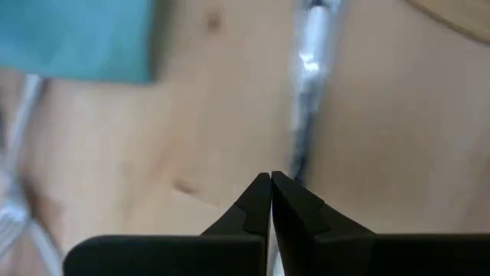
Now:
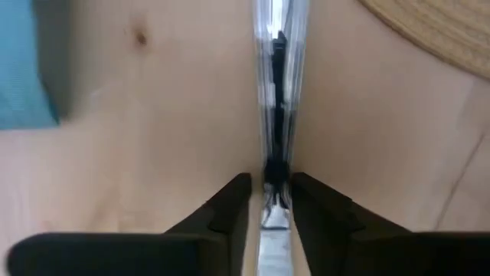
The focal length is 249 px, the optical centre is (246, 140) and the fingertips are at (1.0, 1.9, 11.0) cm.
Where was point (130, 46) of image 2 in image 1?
[204, 27]
